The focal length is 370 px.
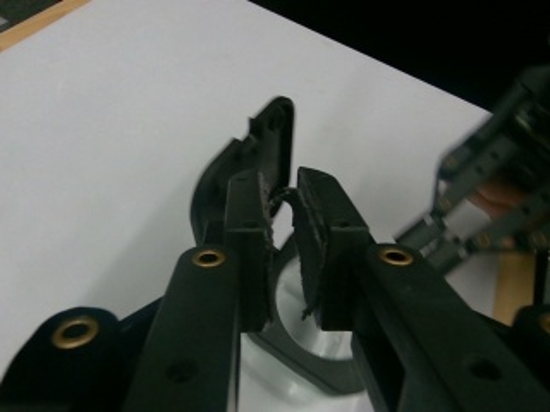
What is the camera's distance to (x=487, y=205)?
23.0cm

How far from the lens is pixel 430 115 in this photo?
17.36 inches

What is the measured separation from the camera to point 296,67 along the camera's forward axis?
1.427ft

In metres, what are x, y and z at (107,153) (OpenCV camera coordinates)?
(-0.143, -0.045, 0.310)

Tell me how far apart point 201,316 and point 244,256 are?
2.4cm

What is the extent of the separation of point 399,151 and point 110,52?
31.8cm

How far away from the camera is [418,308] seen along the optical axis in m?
0.06

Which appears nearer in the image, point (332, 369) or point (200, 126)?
point (332, 369)

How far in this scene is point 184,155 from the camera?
0.33 meters

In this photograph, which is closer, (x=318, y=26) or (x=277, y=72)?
(x=277, y=72)

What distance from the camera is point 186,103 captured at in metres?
0.36

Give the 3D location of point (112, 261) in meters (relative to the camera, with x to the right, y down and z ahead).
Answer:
(-0.117, 0.040, 0.262)

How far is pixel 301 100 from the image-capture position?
40.6cm

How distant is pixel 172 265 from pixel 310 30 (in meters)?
0.37

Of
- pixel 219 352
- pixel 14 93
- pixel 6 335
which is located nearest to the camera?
pixel 219 352

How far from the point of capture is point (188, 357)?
2.05 inches

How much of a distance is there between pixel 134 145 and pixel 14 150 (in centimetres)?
9.5

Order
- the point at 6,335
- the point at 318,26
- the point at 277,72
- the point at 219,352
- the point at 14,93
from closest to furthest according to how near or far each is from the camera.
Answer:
1. the point at 219,352
2. the point at 6,335
3. the point at 14,93
4. the point at 277,72
5. the point at 318,26

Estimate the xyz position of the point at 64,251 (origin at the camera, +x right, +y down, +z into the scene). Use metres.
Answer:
(-0.151, 0.033, 0.257)

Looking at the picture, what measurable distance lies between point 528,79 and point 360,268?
164 mm

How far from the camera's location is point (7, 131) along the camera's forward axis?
29.7 centimetres

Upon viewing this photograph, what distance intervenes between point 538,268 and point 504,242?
9.16 inches

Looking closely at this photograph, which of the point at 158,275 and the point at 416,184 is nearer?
the point at 158,275
